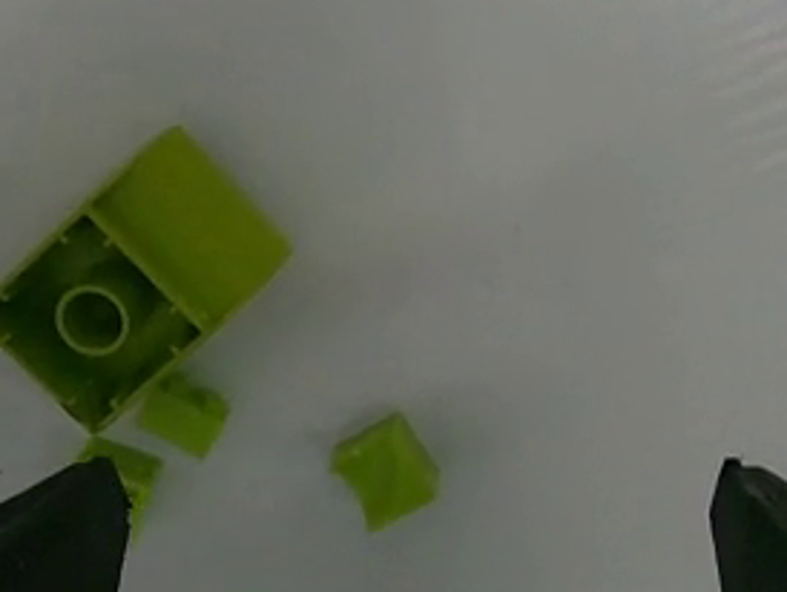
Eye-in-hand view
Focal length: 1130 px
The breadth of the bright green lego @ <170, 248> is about 31 millimetres.
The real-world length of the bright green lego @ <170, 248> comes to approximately 51 millimetres.
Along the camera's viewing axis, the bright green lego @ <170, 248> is 198 millimetres out.
